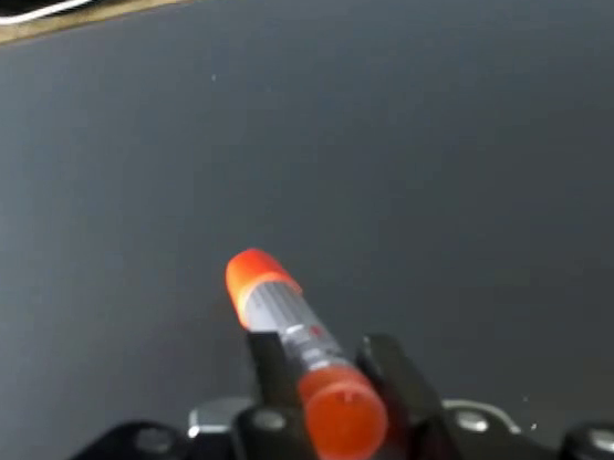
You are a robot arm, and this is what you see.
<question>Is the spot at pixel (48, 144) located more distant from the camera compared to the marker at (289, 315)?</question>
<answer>yes</answer>
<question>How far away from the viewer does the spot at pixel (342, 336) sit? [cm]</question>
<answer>33.8 cm</answer>
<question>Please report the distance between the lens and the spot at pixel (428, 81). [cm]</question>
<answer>35.9 cm</answer>
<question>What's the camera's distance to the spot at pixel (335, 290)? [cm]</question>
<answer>33.8 cm</answer>
